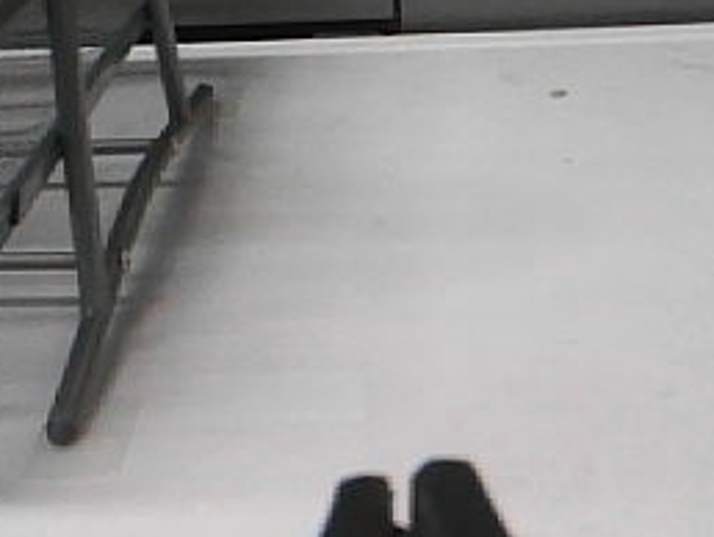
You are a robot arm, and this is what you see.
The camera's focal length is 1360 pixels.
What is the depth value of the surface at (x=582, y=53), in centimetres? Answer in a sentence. It's roughly 71.1 centimetres from the lens.
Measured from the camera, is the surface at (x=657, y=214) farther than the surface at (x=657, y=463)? Yep
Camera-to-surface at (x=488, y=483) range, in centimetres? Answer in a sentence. That's 41.4 centimetres.
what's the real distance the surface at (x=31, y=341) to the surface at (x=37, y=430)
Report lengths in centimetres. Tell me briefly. About 5.6 centimetres.
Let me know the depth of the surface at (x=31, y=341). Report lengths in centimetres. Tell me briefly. Approximately 50.3 centimetres.
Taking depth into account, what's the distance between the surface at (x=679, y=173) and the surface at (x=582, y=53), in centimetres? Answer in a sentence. I get 14.5 centimetres.
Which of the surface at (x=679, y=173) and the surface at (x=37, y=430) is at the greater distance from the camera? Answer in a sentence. The surface at (x=679, y=173) sits farther back.
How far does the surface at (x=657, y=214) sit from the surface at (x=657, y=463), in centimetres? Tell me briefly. Roughly 16.5 centimetres.
